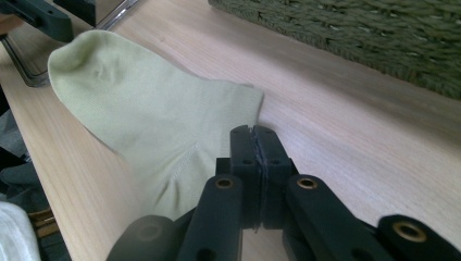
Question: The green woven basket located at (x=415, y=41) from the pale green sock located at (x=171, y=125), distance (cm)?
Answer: roughly 14.3 cm

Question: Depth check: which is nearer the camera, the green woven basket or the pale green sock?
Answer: the green woven basket

